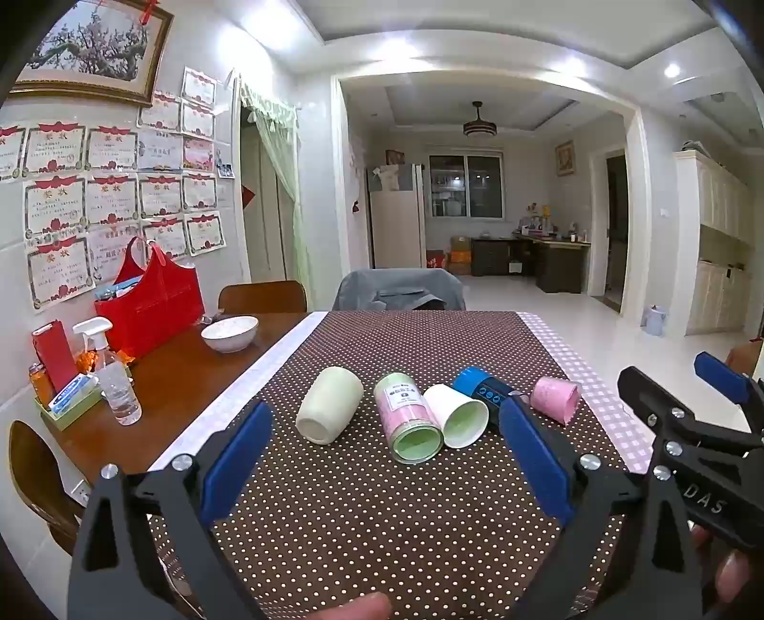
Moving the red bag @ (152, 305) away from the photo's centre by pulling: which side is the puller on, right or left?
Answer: left
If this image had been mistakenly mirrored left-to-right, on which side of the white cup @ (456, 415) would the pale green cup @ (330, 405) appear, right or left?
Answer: right
